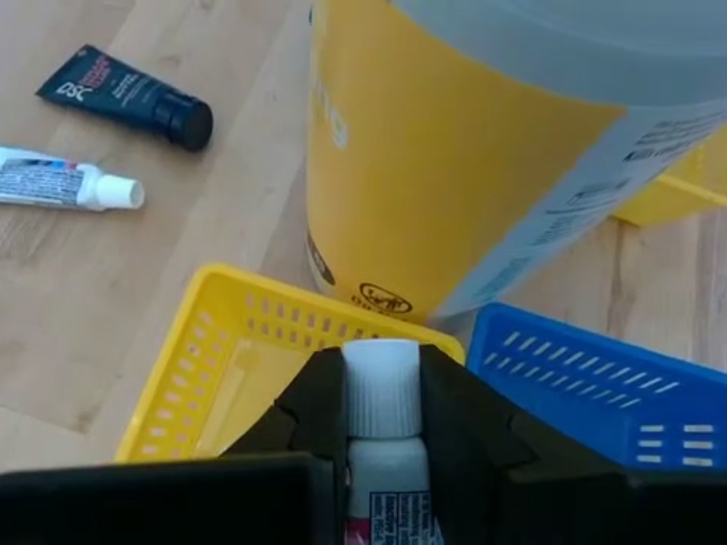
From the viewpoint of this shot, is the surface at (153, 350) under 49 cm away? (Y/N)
Y
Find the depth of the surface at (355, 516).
8.7 cm
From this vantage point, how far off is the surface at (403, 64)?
9.2 cm
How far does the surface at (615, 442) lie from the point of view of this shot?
24.6 cm
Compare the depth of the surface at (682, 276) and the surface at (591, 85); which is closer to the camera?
The surface at (591, 85)
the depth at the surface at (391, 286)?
18.3 cm
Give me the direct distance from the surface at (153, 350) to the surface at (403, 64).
19.8 cm
